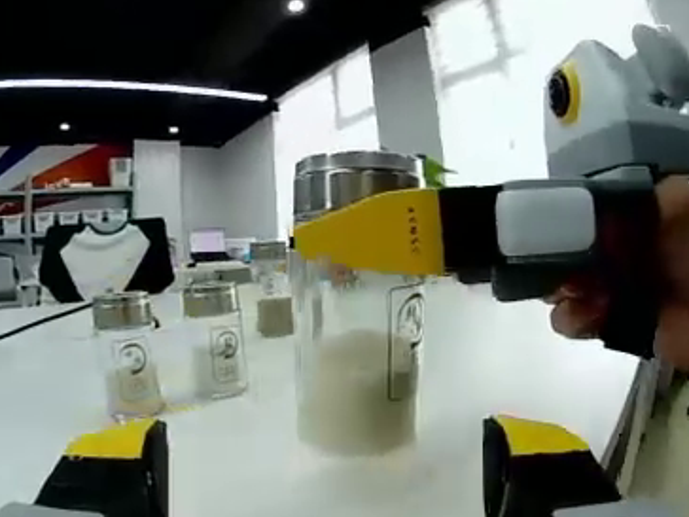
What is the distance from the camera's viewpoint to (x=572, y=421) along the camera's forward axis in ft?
0.630

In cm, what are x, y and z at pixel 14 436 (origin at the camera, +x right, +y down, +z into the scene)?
(-21.7, 12.1, 17.5)

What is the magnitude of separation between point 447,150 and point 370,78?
3.648 ft

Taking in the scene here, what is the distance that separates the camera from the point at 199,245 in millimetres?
3251

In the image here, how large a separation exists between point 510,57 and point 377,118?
4.151 ft

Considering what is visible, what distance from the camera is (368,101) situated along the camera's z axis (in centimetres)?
335.3

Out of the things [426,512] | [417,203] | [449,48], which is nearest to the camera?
[417,203]

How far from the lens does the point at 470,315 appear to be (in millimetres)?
550

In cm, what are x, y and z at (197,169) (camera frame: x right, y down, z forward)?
(-209.6, -127.2, 532.8)

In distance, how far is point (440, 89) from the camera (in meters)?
2.728

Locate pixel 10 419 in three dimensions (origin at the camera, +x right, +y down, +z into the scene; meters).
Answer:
(-0.245, 0.122, 0.198)

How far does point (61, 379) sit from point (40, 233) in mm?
4782

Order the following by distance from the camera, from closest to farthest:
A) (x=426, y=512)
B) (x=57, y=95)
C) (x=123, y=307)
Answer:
(x=426, y=512) < (x=123, y=307) < (x=57, y=95)

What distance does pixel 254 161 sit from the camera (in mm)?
4877

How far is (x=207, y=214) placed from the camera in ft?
17.487

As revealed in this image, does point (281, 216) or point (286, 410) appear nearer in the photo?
point (286, 410)

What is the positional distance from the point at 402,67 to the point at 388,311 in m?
3.240

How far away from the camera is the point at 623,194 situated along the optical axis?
0.352ft

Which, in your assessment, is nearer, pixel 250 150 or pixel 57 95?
pixel 57 95

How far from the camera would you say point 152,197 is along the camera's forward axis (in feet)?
15.687

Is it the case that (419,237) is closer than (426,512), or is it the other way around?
(419,237)

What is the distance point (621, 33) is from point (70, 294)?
2.951 metres

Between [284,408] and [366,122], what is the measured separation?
3393 millimetres
